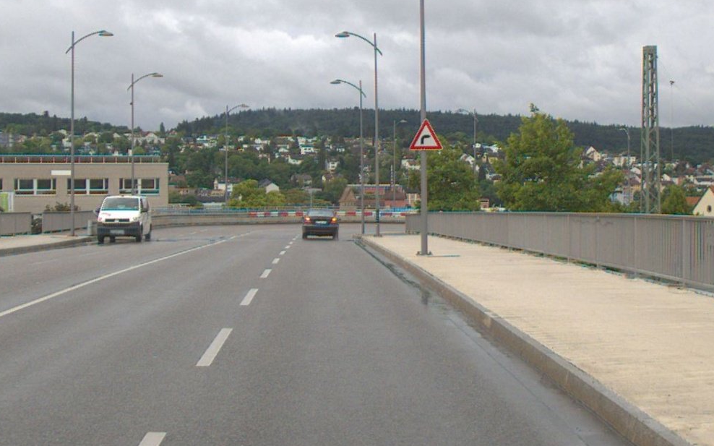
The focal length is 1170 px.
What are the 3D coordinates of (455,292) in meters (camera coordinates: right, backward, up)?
(1.47, -17.47, -0.99)

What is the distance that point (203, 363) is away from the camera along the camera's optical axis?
1042 cm

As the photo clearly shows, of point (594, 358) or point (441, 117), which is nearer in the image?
point (594, 358)

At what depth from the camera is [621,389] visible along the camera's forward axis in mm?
8113

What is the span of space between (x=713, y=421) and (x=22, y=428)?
14.2 feet

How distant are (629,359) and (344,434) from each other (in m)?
3.19

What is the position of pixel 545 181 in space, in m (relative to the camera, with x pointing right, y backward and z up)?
(8.62, -53.30, 1.78)

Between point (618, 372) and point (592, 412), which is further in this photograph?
point (618, 372)

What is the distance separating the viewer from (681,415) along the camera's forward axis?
7.30m

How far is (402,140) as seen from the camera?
94.9 ft

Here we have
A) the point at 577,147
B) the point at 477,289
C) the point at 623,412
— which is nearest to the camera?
the point at 623,412

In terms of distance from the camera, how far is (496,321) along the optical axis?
13.5m

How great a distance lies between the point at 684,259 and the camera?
16.3 m

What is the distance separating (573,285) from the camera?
17.0 metres

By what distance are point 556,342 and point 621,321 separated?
1592 millimetres

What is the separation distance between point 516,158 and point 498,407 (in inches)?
1854

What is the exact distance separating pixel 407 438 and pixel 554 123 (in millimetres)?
47235

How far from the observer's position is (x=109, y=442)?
7084 mm

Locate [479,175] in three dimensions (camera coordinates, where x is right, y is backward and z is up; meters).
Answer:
(6.63, -63.37, 2.49)

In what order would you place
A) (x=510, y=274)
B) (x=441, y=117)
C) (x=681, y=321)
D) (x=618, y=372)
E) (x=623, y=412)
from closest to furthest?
1. (x=623, y=412)
2. (x=618, y=372)
3. (x=681, y=321)
4. (x=510, y=274)
5. (x=441, y=117)

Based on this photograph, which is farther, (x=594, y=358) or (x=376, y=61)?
(x=376, y=61)

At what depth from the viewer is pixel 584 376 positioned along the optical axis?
9.02 meters

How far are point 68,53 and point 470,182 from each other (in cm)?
2363
